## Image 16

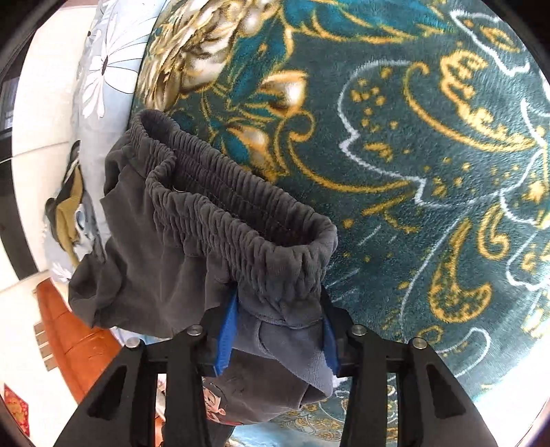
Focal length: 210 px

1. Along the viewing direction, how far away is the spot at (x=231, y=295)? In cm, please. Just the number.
10.5
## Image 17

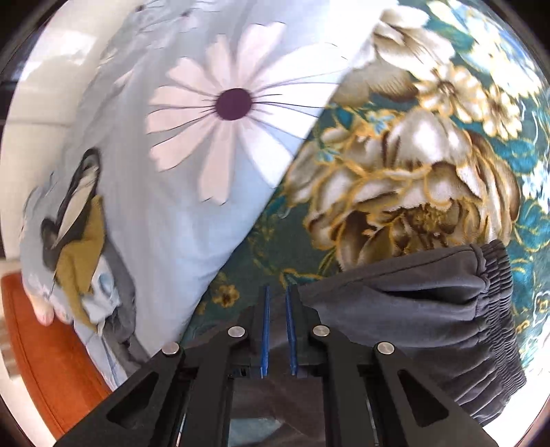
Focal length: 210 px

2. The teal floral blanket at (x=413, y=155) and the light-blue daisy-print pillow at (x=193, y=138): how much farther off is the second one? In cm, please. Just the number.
3.1
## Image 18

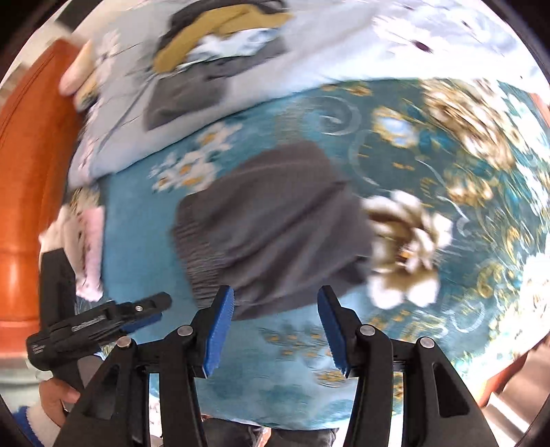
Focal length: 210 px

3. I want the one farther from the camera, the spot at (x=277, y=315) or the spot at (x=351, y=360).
spot at (x=277, y=315)
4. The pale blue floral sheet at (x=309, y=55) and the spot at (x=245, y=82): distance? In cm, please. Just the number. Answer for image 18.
12.9
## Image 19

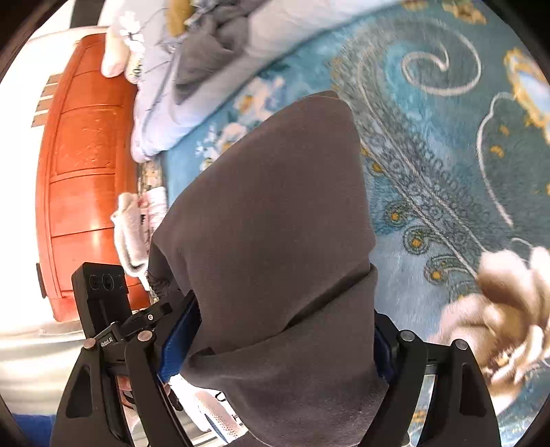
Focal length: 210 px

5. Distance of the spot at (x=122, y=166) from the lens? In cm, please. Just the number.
76.7
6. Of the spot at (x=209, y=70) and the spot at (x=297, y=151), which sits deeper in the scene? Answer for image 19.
spot at (x=209, y=70)
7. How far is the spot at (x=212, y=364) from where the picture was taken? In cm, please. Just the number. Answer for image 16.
6.2
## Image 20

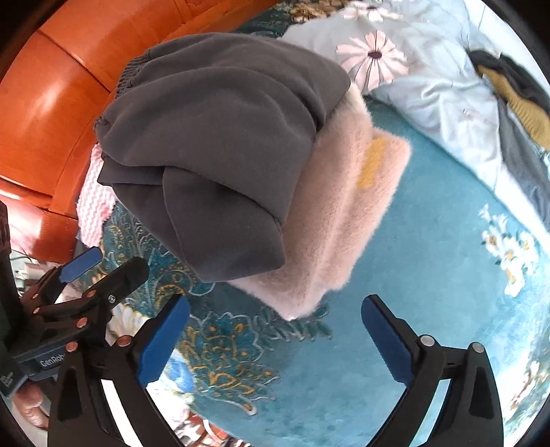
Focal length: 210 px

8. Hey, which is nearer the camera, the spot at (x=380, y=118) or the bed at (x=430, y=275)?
bed at (x=430, y=275)
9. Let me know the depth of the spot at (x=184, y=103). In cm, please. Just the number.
9.8
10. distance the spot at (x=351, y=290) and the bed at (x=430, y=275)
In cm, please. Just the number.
12.4
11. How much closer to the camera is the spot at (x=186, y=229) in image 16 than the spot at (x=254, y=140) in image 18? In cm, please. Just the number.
20.8
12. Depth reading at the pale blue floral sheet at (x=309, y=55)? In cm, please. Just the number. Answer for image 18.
27.6
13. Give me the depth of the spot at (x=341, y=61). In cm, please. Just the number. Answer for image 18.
26.1
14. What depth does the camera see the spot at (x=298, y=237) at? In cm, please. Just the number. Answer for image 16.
11.1
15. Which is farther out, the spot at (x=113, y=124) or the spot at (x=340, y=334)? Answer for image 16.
spot at (x=113, y=124)
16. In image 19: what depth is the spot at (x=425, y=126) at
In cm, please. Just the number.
10.4
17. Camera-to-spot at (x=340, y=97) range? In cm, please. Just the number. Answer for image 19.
14.9
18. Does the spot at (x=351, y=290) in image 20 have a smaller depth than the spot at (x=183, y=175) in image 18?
Yes
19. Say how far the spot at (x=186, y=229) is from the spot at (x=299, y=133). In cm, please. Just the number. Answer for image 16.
8.7
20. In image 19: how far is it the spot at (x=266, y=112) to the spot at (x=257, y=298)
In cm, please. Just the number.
21.4
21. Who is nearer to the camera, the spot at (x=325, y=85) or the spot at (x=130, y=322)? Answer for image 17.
spot at (x=325, y=85)
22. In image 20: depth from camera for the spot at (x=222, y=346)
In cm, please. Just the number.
28.5
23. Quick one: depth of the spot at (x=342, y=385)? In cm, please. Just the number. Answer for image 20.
23.9
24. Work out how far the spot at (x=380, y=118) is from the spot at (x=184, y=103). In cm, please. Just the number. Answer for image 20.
33.2
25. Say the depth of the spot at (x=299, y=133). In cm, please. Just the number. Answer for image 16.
10.2
